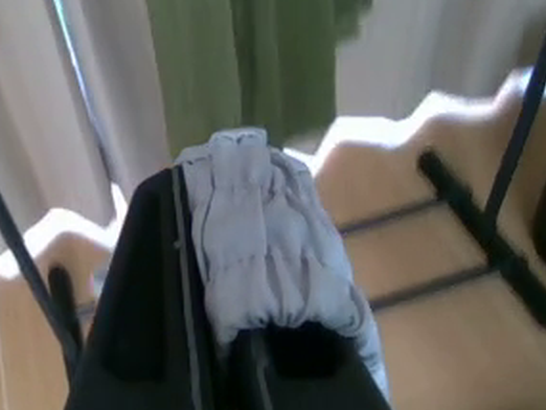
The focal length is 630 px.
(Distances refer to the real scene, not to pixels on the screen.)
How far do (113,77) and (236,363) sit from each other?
0.92m

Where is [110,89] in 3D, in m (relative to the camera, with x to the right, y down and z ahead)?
(-0.253, -0.181, 0.956)

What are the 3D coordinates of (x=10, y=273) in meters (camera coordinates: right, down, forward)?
(-0.505, 0.131, 1.151)

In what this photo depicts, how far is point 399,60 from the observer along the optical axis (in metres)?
1.22

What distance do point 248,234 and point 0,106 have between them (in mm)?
993

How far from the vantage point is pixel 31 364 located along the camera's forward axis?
1038mm

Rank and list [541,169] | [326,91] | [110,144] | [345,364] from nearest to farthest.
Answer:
[345,364] < [326,91] < [110,144] < [541,169]

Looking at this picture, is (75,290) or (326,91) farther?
(75,290)

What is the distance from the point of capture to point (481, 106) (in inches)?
54.00

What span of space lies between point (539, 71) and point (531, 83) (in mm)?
21

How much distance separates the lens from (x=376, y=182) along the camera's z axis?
1.27 metres

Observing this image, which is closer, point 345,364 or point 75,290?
point 345,364

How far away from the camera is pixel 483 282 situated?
1.12 meters

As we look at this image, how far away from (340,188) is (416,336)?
329 millimetres

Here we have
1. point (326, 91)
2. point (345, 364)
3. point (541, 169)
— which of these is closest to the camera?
point (345, 364)

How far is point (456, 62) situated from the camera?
127.8 centimetres

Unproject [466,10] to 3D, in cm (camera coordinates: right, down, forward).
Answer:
(32.6, -33.8, 118.7)

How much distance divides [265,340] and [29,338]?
1.09 m

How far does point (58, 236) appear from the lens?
120.2 centimetres

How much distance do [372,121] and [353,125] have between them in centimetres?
4.1

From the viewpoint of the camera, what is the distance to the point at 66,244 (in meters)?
1.19

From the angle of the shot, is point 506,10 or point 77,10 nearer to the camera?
point 77,10

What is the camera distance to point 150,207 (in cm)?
11.3
